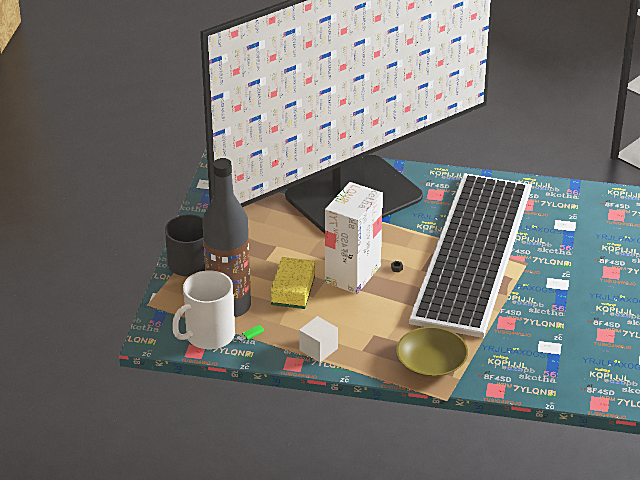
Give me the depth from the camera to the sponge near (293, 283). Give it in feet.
9.6

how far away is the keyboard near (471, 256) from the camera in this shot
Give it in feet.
9.9

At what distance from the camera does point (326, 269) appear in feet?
9.7

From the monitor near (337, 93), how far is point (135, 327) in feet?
1.8

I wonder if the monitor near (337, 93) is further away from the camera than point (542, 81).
no

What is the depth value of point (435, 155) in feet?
14.6

